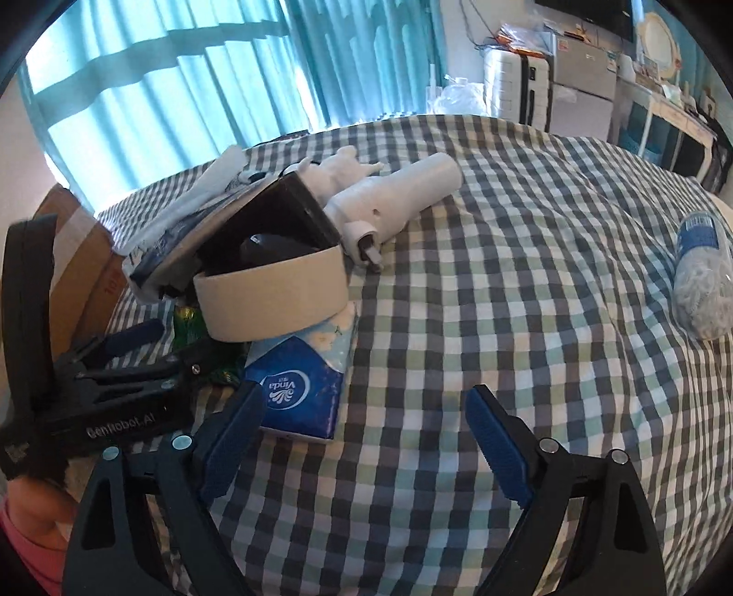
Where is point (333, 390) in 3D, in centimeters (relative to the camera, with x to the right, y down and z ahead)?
(-1.4, 3.6, 11.8)

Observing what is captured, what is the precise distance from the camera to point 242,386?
0.314ft

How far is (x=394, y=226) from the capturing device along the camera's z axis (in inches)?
6.62

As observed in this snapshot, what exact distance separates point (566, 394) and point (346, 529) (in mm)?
122

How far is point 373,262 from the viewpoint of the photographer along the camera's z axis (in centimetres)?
16.6

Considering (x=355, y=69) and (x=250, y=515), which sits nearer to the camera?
(x=250, y=515)

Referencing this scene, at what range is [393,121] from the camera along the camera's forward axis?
24.2 cm

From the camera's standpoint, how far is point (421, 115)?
0.770 ft

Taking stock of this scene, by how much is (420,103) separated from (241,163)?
1.803m

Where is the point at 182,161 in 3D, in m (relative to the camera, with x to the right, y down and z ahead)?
(-0.655, -0.519, 0.751)

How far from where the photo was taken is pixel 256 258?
0.121 m

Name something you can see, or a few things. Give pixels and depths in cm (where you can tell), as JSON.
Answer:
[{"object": "small white figurine", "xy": [339, 170], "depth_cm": 19.0}, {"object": "blue label", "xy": [698, 234]}]

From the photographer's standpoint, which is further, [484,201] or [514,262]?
[484,201]

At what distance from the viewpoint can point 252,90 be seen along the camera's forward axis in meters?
1.058

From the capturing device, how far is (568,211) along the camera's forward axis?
169 millimetres

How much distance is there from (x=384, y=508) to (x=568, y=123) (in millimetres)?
1692

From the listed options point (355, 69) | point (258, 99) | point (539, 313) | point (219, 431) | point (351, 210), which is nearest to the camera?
point (219, 431)

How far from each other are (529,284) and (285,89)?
179.1 centimetres
